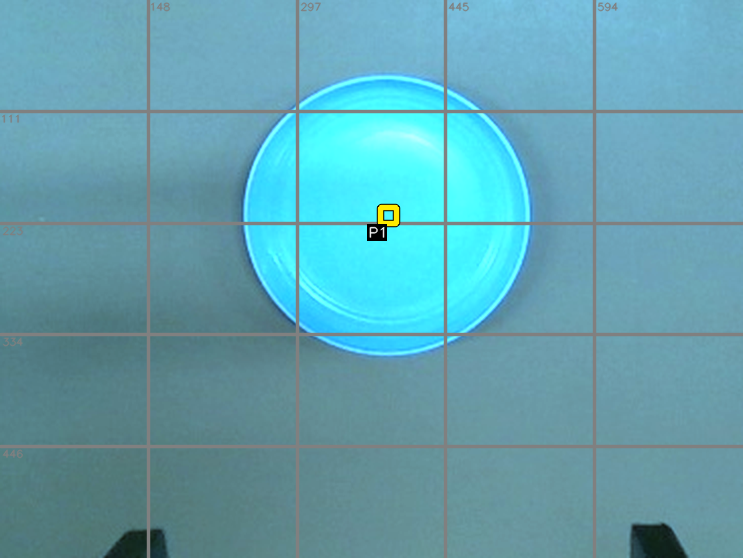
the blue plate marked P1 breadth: 0.198 meters
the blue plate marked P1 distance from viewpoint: 0.562 meters
